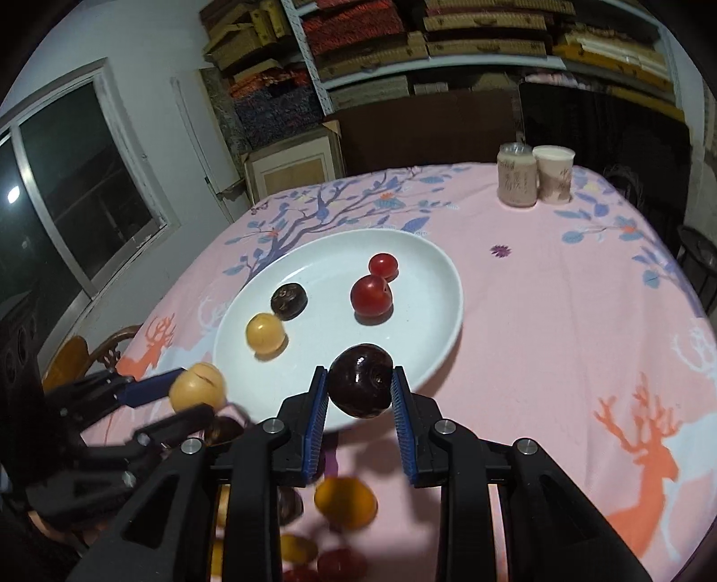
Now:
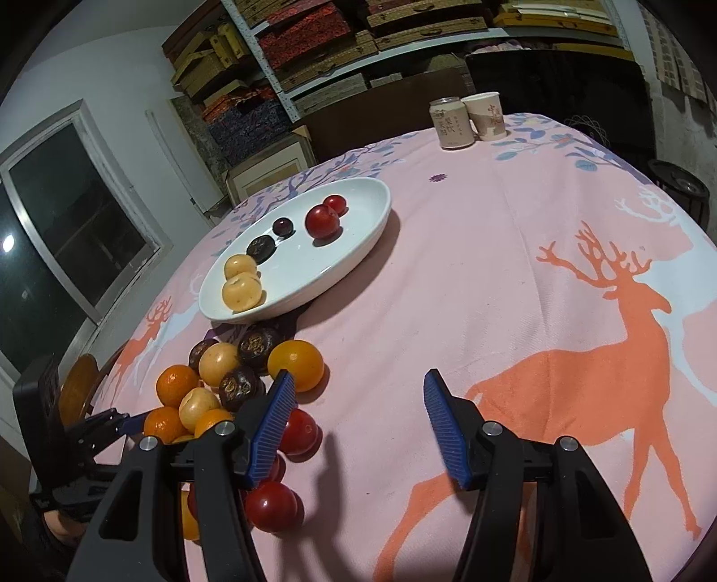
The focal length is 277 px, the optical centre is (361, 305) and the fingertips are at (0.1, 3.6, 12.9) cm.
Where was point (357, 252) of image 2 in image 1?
[424, 371]
